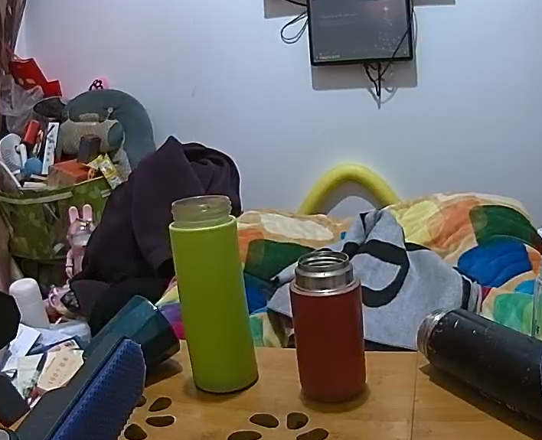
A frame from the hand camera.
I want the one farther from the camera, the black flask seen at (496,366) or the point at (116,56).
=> the point at (116,56)
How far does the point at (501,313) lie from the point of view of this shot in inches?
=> about 25.7 in
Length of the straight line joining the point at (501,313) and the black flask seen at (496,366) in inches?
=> about 14.2 in
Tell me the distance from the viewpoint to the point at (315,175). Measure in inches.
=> about 76.9 in
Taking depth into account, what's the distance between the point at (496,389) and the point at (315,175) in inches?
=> about 65.1 in
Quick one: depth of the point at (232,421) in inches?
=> about 15.1 in
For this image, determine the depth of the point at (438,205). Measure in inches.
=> about 43.6 in
